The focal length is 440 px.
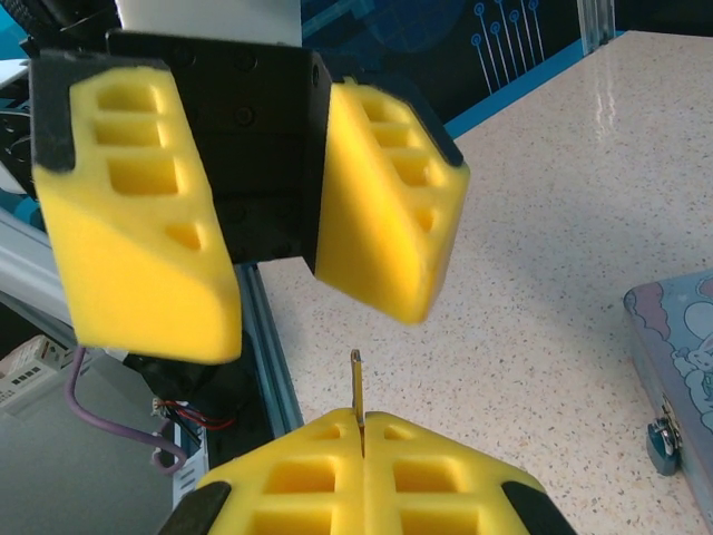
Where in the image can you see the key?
[357, 386]

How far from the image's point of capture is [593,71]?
0.656 m

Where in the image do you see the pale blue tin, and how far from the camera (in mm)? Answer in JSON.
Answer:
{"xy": [682, 334], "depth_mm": 263}

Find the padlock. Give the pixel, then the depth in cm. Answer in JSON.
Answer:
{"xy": [662, 436], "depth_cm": 26.5}

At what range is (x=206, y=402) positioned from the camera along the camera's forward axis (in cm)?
44.4

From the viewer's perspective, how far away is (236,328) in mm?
69

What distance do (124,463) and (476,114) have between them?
2.380 feet

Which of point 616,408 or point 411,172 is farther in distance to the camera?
point 616,408

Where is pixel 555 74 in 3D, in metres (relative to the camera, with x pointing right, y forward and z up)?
(0.332, 0.727, 0.333)

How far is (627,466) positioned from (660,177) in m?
0.313

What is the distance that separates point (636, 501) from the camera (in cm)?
27.8

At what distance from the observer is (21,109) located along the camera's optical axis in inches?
8.14

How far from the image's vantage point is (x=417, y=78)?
70.9 centimetres

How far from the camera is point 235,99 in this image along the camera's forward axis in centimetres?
12.4

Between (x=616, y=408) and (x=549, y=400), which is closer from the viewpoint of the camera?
(x=616, y=408)

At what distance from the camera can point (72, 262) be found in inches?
2.80

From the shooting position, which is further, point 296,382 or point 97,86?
point 296,382

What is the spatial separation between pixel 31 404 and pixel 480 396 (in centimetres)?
72.1

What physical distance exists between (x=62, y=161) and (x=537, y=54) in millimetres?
856

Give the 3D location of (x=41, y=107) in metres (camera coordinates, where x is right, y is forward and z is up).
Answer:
(-0.057, 0.078, 0.030)
